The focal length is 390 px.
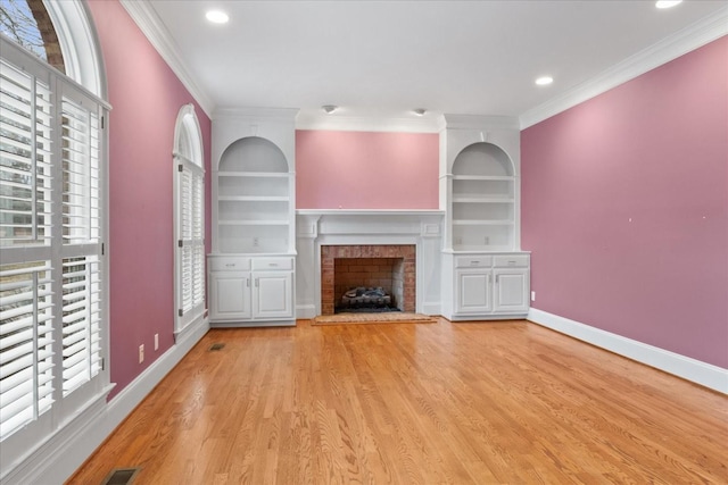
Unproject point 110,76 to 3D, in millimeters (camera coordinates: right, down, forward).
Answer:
(-1499, -984, 2338)

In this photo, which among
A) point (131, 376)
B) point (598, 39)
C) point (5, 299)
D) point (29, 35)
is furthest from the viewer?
point (598, 39)

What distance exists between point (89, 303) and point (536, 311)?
4928mm

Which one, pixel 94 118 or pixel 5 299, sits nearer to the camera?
pixel 5 299

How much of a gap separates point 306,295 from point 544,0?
417 centimetres

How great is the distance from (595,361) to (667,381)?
56 cm

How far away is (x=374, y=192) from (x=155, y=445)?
13.8 ft

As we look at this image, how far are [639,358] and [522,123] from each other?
3.34 metres

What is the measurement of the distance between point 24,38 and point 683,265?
4.61 m

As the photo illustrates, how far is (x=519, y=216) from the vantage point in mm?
5613

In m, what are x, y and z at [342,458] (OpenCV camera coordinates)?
(-0.11, 1.12, 2.05)

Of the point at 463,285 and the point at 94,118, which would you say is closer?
the point at 94,118

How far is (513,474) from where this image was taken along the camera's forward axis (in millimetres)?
1917

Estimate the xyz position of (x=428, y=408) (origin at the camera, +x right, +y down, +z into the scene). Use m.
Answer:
(0.43, 1.11, 2.65)

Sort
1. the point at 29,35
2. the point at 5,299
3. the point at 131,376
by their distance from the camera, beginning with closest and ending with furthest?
the point at 5,299 → the point at 29,35 → the point at 131,376

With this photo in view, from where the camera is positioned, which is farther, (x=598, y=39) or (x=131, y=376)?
(x=598, y=39)

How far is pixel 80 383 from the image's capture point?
198 cm

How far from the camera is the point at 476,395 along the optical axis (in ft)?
9.37

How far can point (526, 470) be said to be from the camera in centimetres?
194

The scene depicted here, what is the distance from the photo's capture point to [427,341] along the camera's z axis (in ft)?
14.3

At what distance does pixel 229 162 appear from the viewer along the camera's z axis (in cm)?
532

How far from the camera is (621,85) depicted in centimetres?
386

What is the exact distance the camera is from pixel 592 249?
13.9 ft
